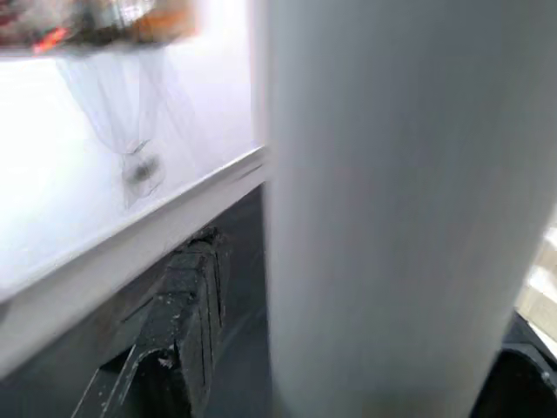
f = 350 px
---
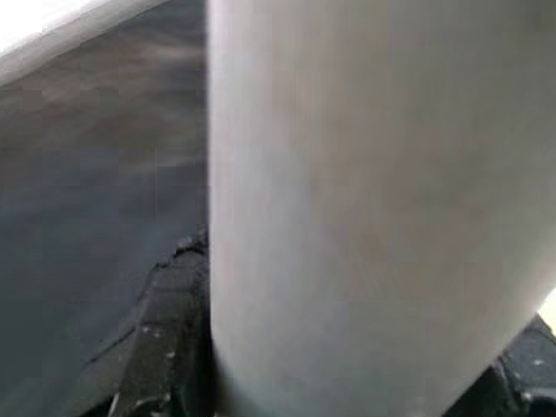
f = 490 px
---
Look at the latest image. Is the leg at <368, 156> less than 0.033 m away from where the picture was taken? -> No
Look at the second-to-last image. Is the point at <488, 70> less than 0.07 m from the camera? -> Yes
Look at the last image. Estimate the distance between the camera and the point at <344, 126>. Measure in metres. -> Estimated at 0.05 m.
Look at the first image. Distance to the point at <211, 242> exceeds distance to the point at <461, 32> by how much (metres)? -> The point at <211, 242> is 0.05 m farther back.
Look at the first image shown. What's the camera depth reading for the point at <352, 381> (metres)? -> 0.06 m or so.
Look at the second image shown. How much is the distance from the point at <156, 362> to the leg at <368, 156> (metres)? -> approx 0.04 m
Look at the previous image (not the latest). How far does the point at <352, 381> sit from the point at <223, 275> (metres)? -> Estimated: 0.04 m.
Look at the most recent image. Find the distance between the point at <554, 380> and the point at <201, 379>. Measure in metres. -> Around 0.05 m, point to point.
